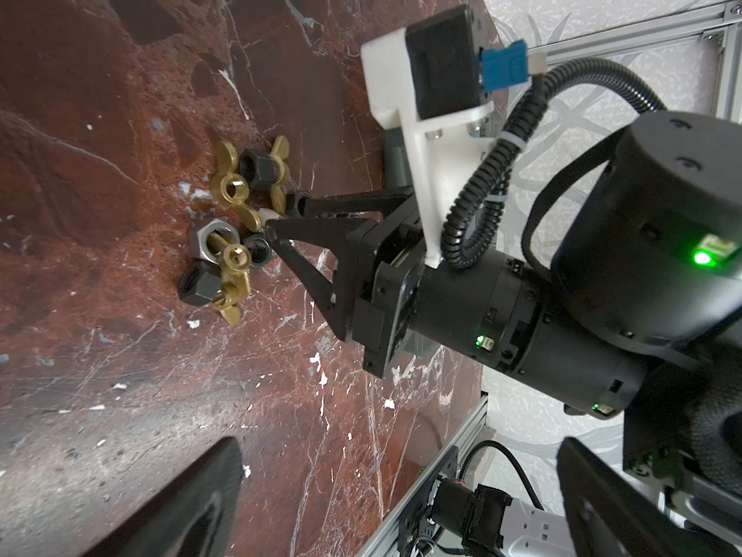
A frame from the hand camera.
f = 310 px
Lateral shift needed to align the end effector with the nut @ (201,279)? Left by 10.6 centimetres
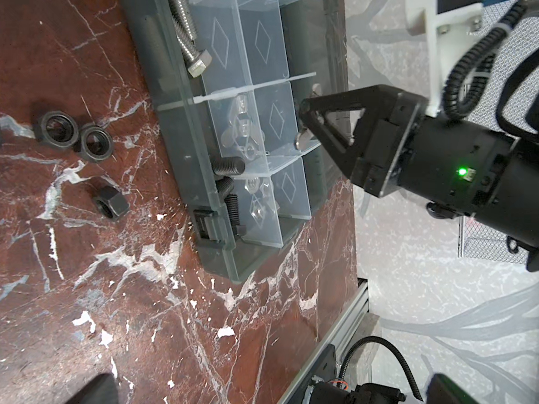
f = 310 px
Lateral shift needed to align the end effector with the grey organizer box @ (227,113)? Left by 4.3 centimetres
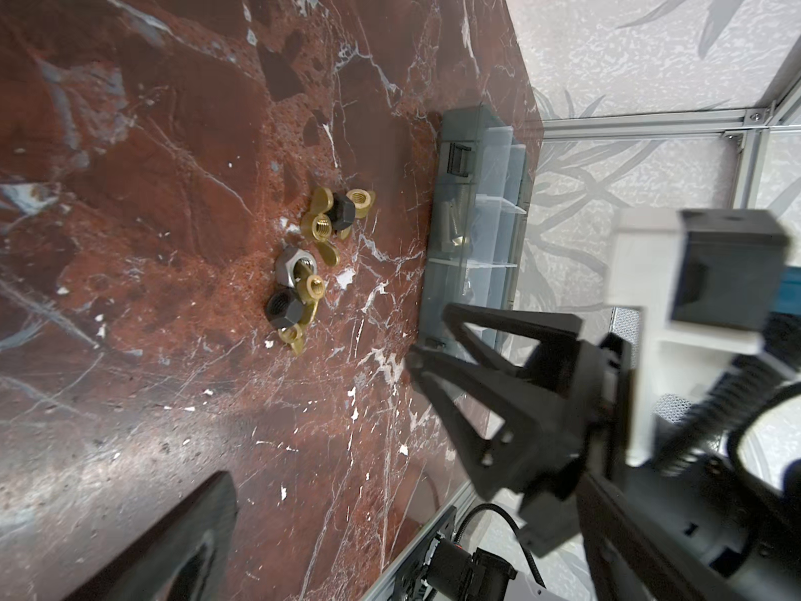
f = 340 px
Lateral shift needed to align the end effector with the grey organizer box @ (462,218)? Right by 5.7 centimetres
